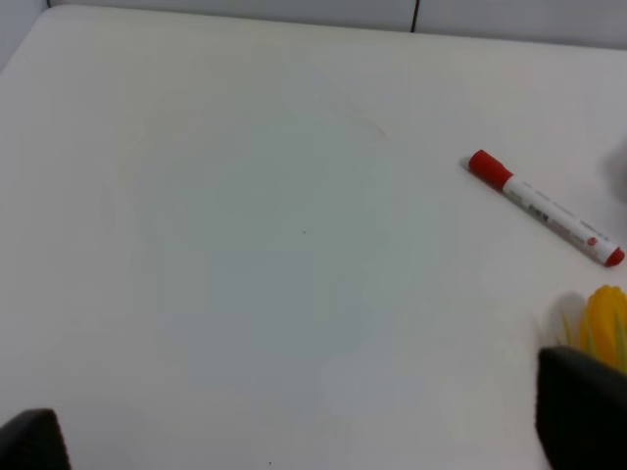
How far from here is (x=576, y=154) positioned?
580mm

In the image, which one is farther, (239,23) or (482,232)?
(239,23)

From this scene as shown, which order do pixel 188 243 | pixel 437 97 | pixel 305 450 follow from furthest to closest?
pixel 437 97 → pixel 188 243 → pixel 305 450

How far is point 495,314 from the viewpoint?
454 millimetres

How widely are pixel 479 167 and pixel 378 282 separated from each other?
0.527 ft

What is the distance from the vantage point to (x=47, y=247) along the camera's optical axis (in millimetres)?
486

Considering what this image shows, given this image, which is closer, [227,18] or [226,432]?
[226,432]

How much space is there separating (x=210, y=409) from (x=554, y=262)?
0.30m

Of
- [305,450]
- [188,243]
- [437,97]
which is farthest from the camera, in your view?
[437,97]

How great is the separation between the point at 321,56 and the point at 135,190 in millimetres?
276

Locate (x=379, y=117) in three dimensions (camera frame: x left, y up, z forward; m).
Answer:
(-0.069, 0.117, 0.608)

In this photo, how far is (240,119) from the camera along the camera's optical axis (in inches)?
23.56

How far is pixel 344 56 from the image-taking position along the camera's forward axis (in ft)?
2.23

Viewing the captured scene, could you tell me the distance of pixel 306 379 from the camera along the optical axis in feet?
1.36

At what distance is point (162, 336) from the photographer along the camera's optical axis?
17.05 inches

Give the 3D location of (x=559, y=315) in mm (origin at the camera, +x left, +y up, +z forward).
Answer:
(-188, -64, 456)

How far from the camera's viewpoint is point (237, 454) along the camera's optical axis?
1.242ft

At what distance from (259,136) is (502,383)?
1.040 ft

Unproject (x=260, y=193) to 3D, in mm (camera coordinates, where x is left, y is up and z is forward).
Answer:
(47, 34, 532)

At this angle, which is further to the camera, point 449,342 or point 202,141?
point 202,141

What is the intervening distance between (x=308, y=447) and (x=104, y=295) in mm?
194

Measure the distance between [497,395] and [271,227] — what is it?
0.22m

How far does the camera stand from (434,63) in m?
0.67
